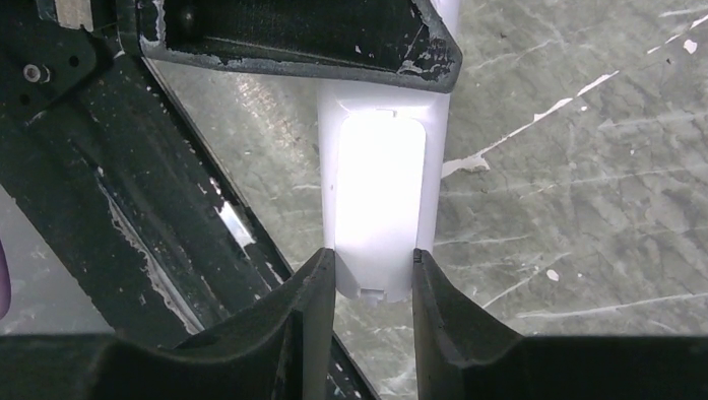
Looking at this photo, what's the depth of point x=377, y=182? 139 millimeters
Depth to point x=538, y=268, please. 251 millimeters
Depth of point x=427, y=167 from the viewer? 140 millimeters
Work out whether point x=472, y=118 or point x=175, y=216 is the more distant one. point x=175, y=216
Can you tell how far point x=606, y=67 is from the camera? 224 millimeters
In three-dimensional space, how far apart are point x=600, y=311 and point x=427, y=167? 182 millimeters
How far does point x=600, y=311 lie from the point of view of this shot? 249 millimeters
